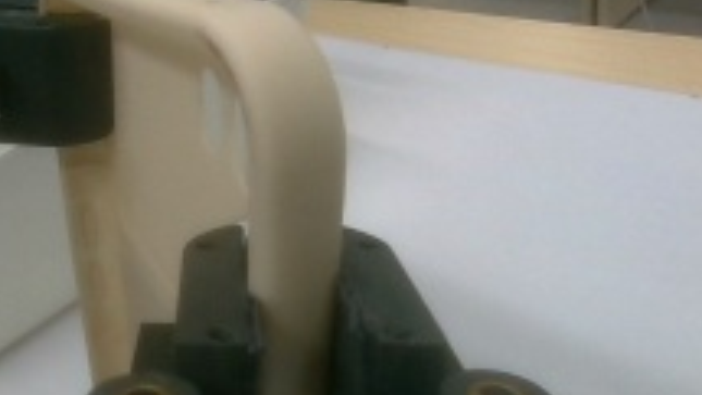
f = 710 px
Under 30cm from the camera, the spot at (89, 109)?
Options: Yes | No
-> Yes
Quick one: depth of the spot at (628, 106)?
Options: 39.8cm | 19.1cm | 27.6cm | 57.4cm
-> 39.8cm
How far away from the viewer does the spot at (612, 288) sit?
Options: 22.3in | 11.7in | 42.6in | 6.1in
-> 11.7in
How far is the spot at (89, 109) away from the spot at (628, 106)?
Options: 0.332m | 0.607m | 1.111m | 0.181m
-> 0.332m
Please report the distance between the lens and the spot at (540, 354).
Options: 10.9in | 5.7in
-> 10.9in
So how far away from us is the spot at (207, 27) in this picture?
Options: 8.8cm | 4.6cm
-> 8.8cm
